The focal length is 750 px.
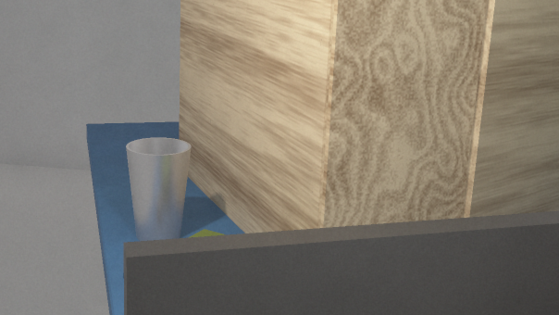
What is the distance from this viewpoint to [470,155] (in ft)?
2.65

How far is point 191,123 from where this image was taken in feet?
3.64

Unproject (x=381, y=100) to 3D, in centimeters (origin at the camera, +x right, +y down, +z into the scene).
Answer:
(10.2, -5.7, 73.8)

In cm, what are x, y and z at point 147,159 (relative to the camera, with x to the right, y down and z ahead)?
(-15.0, 0.2, 85.8)

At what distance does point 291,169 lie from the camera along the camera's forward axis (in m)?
0.80

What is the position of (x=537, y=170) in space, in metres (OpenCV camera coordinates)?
(0.310, 0.015, 0.887)

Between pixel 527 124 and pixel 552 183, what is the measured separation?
0.11 metres

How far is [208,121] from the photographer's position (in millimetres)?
1035

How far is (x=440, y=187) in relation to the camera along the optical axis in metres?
0.80

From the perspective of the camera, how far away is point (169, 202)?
2.900ft

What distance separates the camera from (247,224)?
932 millimetres

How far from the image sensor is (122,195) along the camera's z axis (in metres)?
1.06

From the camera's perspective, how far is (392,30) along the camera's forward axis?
28.37 inches

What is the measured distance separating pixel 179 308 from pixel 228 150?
56.6 centimetres
